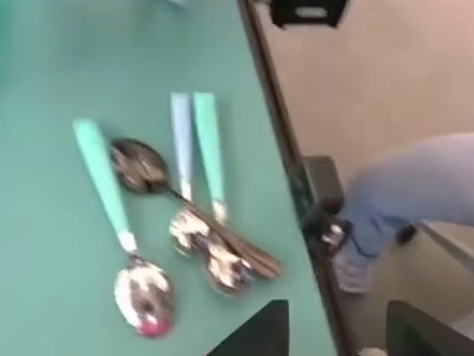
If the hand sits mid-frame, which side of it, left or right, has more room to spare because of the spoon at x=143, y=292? right
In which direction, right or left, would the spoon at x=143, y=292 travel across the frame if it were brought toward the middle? right
